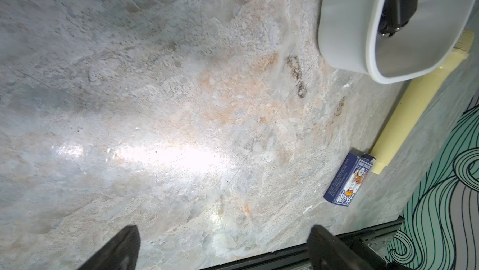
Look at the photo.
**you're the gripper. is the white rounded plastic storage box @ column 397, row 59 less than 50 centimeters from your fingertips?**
yes

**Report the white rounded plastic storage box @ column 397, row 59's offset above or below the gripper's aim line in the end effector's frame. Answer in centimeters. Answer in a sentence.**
Move 6.5 centimeters up.

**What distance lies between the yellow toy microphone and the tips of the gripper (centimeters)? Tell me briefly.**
Looks like 39.2 centimeters.

